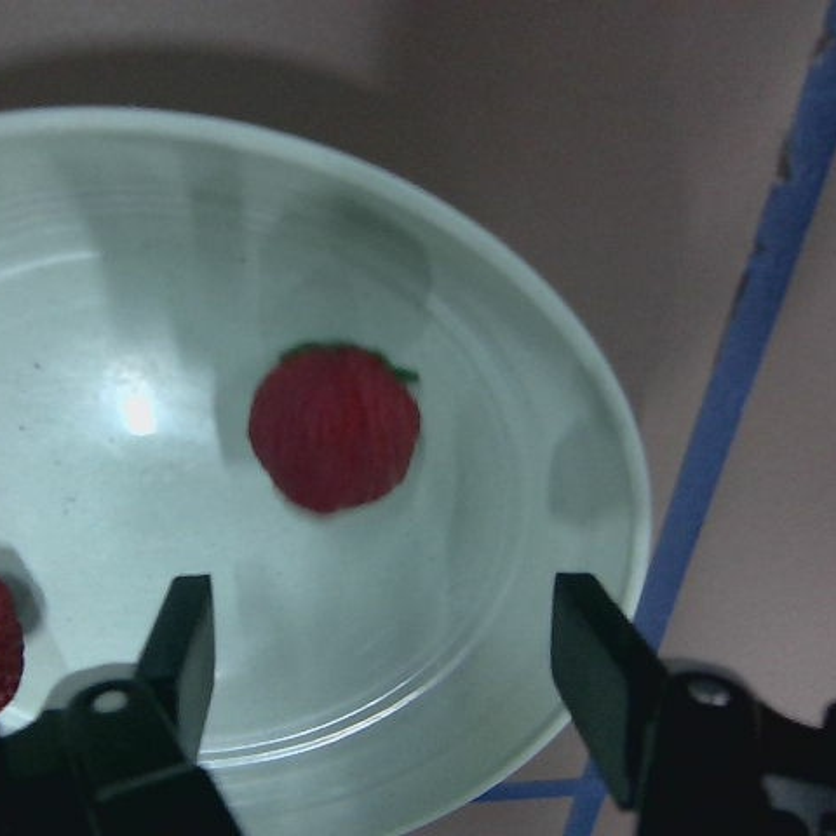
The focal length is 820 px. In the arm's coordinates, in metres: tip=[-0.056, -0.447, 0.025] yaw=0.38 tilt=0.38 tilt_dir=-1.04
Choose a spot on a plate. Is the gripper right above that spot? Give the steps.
Plate: pixel (26, 312)
Going straight down, the gripper lands at: (373, 534)
Error right in the picture: about -0.062 m
Error up in the picture: about 0.057 m
Picture right, in the arm's axes = (cos(yaw), sin(yaw)) = (cos(0.38), sin(0.38)) = (0.929, 0.371)
Picture up, in the arm's axes = (-sin(yaw), cos(yaw)) = (-0.371, 0.929)
Move = error right * picture right + error up * picture up = -0.062 * (0.929, 0.371) + 0.057 * (-0.371, 0.929) = (-0.079, 0.030) m
Goal = tip + move = (-0.056, -0.447) + (-0.079, 0.030) = (-0.135, -0.417) m
Distance to move = sqrt((-0.079)^2 + 0.030^2) = 0.085 m
Lined up (within 0.02 m)? 0.085 >= 0.02, so no
